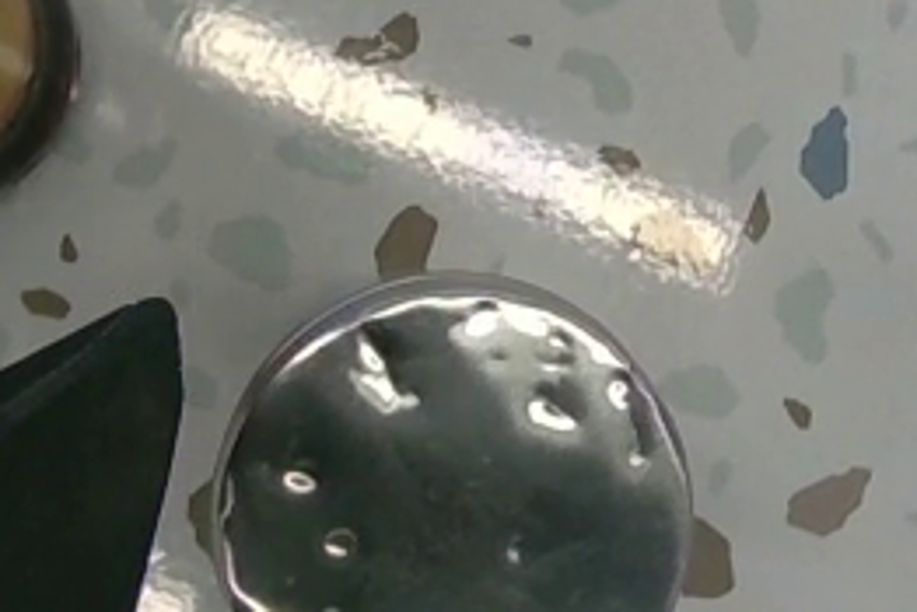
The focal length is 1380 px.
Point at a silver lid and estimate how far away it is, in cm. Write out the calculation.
Location: (456, 498)
Edge pixels: (218, 519), (687, 519)
Span in the image = 687 - 218 = 469 px
Actual span: about 5.5 cm
Depth = focal length * actual span / span in the image = 1380 * 5.5 / 469 = 16.2 cm
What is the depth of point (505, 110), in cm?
31.8
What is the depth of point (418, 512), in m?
0.160
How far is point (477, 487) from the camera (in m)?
0.162
